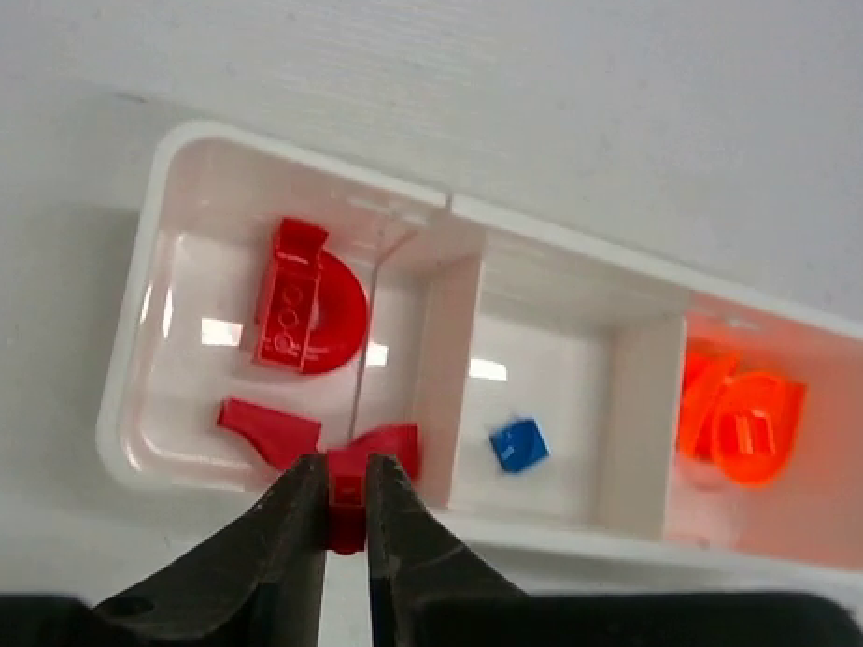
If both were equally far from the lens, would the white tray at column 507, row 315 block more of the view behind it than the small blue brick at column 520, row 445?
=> yes
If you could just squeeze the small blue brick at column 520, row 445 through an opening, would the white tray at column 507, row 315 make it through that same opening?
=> no
